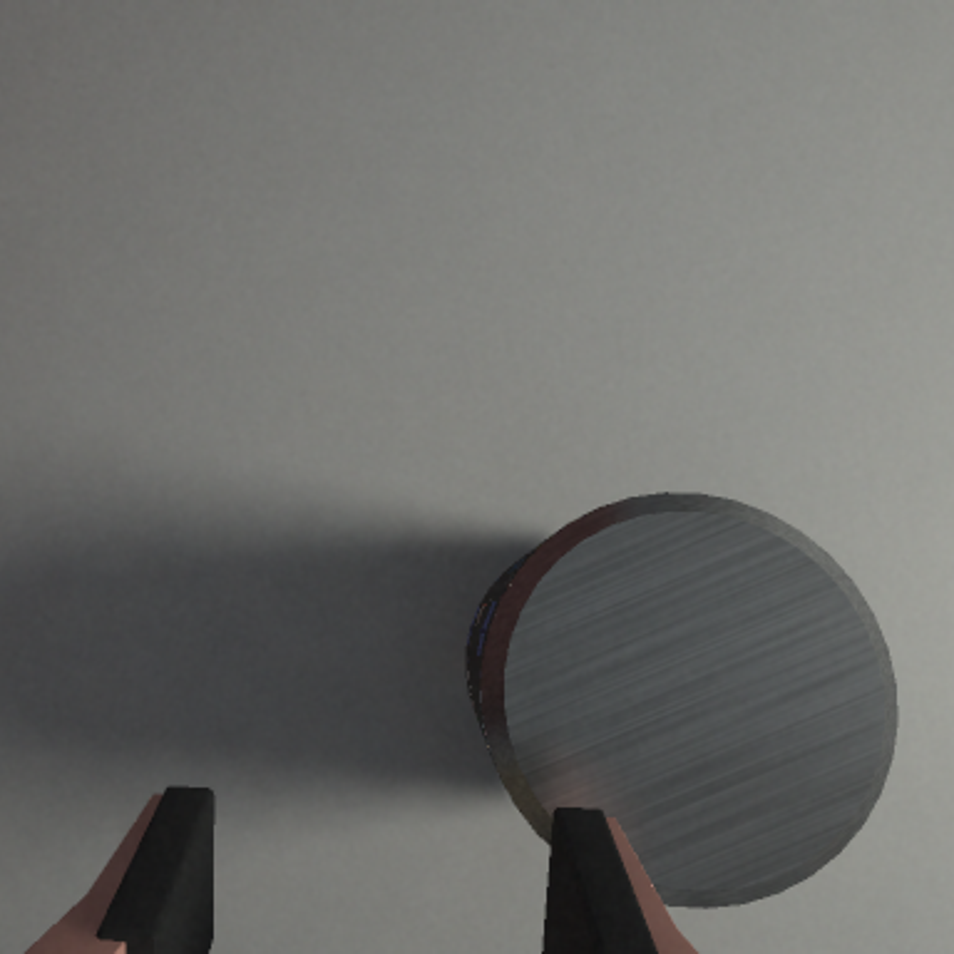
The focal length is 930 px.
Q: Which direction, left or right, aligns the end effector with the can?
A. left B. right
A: B
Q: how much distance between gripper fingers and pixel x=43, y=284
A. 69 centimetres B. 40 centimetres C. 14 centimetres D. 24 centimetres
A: D
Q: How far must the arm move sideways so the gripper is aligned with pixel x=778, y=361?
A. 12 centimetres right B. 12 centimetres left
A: A
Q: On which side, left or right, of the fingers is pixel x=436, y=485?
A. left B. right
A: B
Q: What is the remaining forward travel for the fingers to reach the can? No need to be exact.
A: 4 centimetres.
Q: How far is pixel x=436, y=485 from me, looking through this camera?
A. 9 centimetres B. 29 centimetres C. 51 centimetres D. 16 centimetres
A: B
